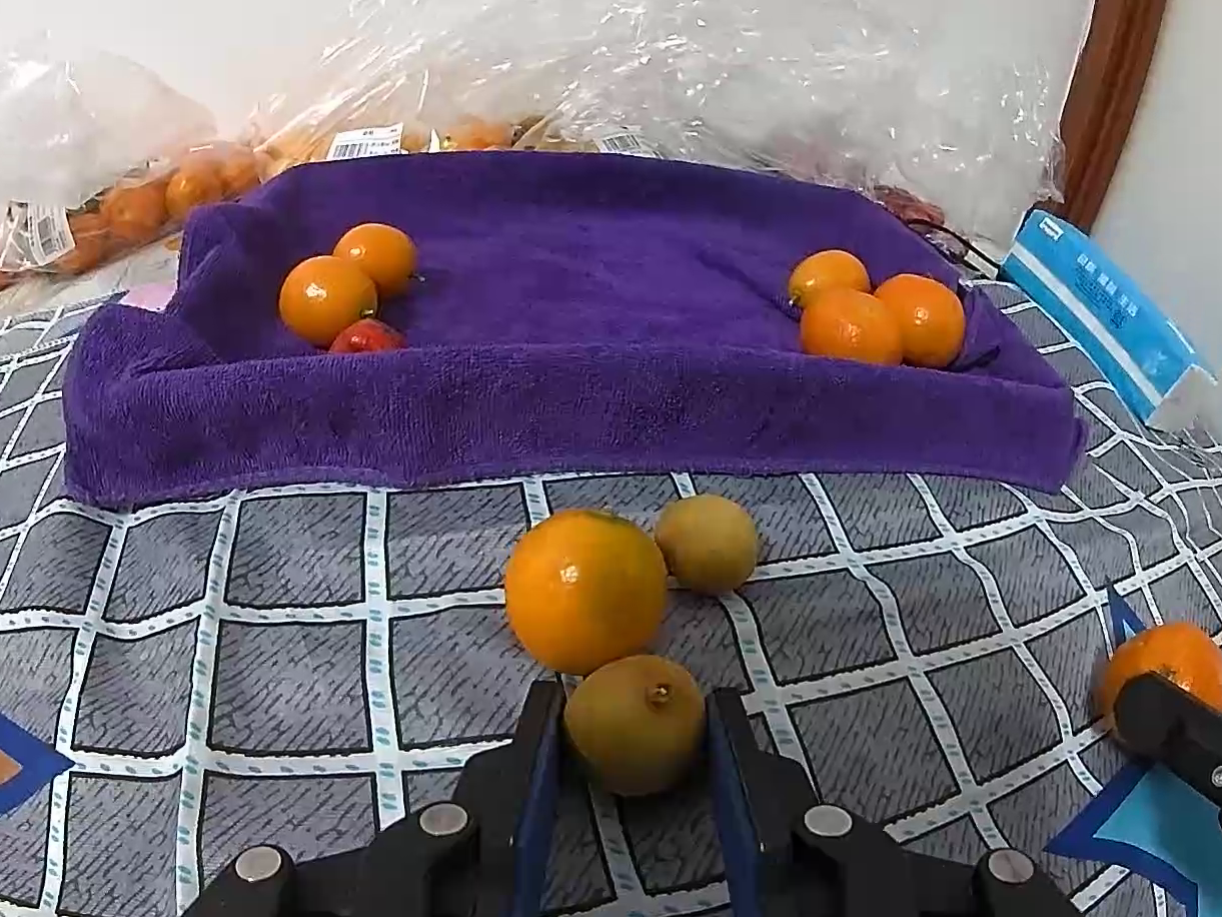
- If the small red fruit at [365, 337] were pushed a little toward the right edge of the frame, would it get farther from the centre?
- No
- Consider two statements: the small yellow-green fruit at [636, 723] is to the right of the small red fruit at [365, 337], and the small yellow-green fruit at [636, 723] is to the left of the small red fruit at [365, 337]. Which statement holds, the second claim or the first claim?
- The first claim
